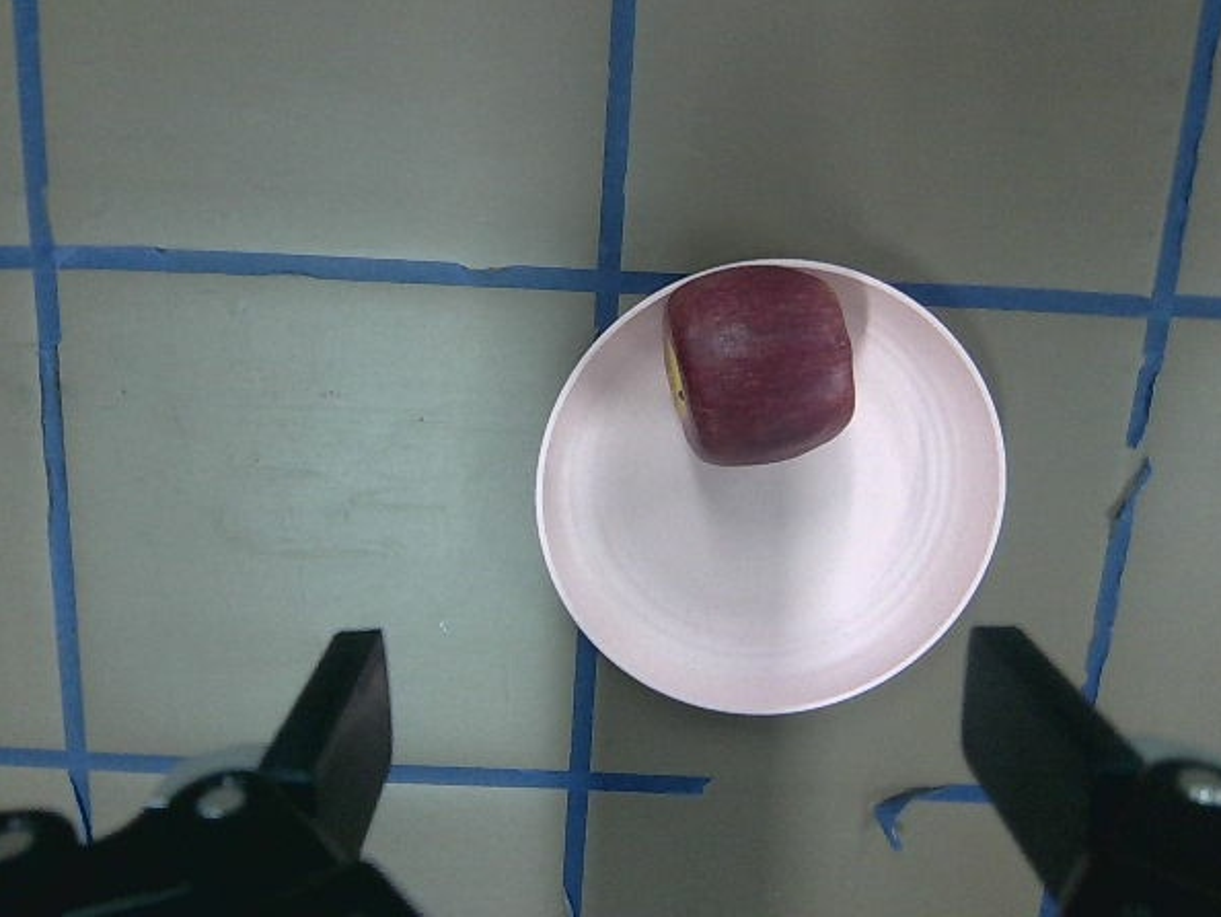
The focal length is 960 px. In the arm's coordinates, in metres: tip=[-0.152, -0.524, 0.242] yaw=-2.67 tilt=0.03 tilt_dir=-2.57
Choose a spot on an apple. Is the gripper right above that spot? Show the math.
Apple: at (759, 346)
Going straight down, the gripper lands at: (625, 390)
Error right in the picture ≈ 0.045 m
Error up in the picture ≈ 0.026 m
Picture right, in the arm's axes = (cos(yaw), sin(yaw)) = (cos(-2.67), sin(-2.67)) = (-0.891, -0.454)
Picture up, in the arm's axes = (-sin(yaw), cos(yaw)) = (0.454, -0.891)
Move = error right · picture right + error up · picture up = 0.045 · (-0.891, -0.454) + 0.026 · (0.454, -0.891) = (-0.028, -0.044) m
Target = tip + move = (-0.152, -0.524) + (-0.028, -0.044) = (-0.180, -0.568) m
Length of the move = √((-0.028)² + (-0.044)²) = 0.052 m
Lined up (within 0.02 m)? 0.052 ≥ 0.02, so no
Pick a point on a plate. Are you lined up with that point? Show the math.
Plate: at (755, 589)
Going straight down, the gripper lands at: (625, 390)
Error right in the picture ≈ 0.058 m
Error up in the picture ≈ -0.095 m
Picture right, in the arm's axes = (cos(yaw), sin(yaw)) = (cos(-2.67), sin(-2.67)) = (-0.891, -0.454)
Picture up, in the arm's axes = (-sin(yaw), cos(yaw)) = (0.454, -0.891)
Move = error right · picture right + error up · picture up = 0.058 · (-0.891, -0.454) + (-0.095) · (0.454, -0.891) = (-0.095, 0.058) m
Target = tip + move = (-0.152, -0.524) + (-0.095, 0.058) = (-0.247, -0.466) m
Length of the move = √((-0.095)² + 0.058²) = 0.111 m
Lined up (within 0.02 m)? 0.111 ≥ 0.02, so no
